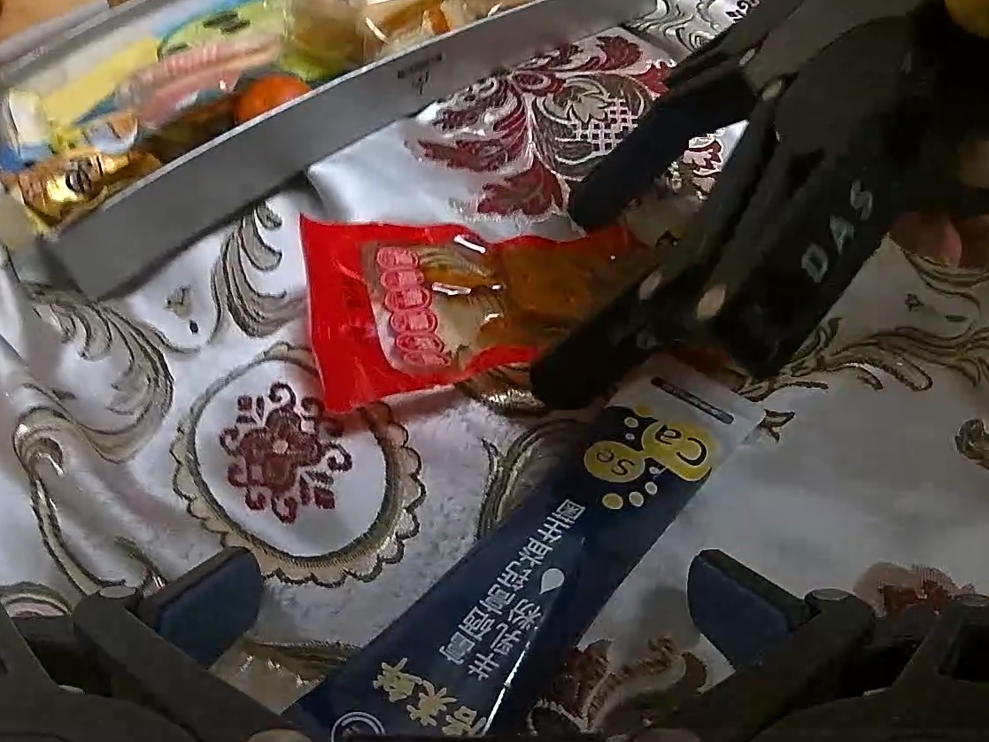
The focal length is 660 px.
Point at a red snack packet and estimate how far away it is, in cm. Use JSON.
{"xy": [410, 308], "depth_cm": 19.8}
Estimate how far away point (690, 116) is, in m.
0.201
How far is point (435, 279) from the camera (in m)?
0.208
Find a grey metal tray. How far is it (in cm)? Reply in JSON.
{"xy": [198, 192], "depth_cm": 23.2}
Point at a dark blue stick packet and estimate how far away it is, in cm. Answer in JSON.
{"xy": [464, 663], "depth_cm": 13.5}
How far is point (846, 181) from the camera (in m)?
0.107
